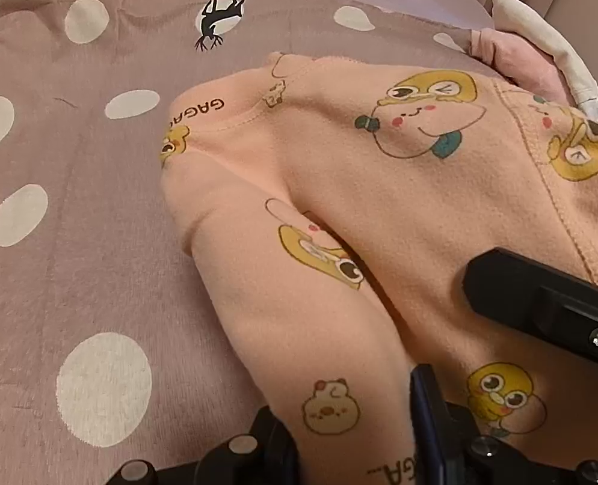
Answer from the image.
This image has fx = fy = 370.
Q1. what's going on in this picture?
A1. a black robot gripper is reaching over a peach garment printed with cartoon characters, with some more fabric partly visible at the top right.

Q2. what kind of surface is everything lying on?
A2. it's a mauve-grey fabric with a pattern on it, like a bedsheet.

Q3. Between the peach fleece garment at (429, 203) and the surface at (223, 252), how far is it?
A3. 64 mm.

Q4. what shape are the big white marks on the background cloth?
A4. round or oval spots

